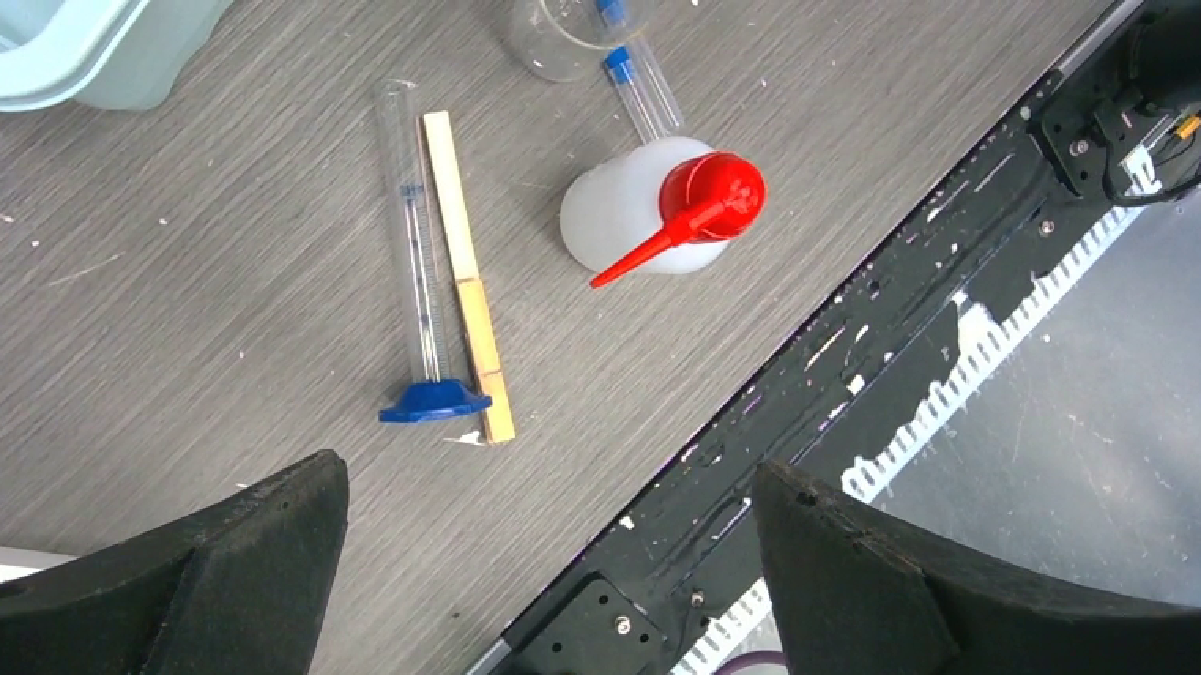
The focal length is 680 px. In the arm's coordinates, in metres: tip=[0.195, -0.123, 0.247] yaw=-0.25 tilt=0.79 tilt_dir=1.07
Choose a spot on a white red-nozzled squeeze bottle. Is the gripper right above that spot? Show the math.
White red-nozzled squeeze bottle: pixel (664, 204)
Where the gripper would land: (451, 370)
Gap right in the image ≈ 0.075 m
Gap up in the image ≈ 0.074 m
Image right, in the arm's axes = (cos(yaw), sin(yaw)) = (cos(-0.25), sin(-0.25)) = (0.969, -0.247)
Image up, in the arm's axes = (-sin(yaw), cos(yaw)) = (0.247, 0.969)
Move = gap right × image right + gap up × image up = 0.075 × (0.969, -0.247) + 0.074 × (0.247, 0.969) = (0.091, 0.053) m
Target = tip + move = (0.195, -0.123) + (0.091, 0.053) = (0.286, -0.070) m
Length of the move = √(0.091² + 0.053²) = 0.105 m
Lined up (within 0.02 m)? 0.105 ≥ 0.02, so no
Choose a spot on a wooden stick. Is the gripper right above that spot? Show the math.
Wooden stick: pixel (501, 432)
Where the gripper would land: (451, 370)
Gap right in the image ≈ 0.028 m
Gap up in the image ≈ -0.035 m
Image right, in the arm's axes = (cos(yaw), sin(yaw)) = (cos(-0.25), sin(-0.25)) = (0.969, -0.247)
Image up, in the arm's axes = (-sin(yaw), cos(yaw)) = (0.247, 0.969)
Move = gap right × image right + gap up × image up = 0.028 × (0.969, -0.247) + (-0.035) × (0.247, 0.969) = (0.018, -0.041) m
Target = tip + move = (0.195, -0.123) + (0.018, -0.041) = (0.213, -0.164) m
Length of the move = √(0.018² + (-0.041)²) = 0.045 m
Lined up (within 0.02 m)? 0.045 ≥ 0.02, so no
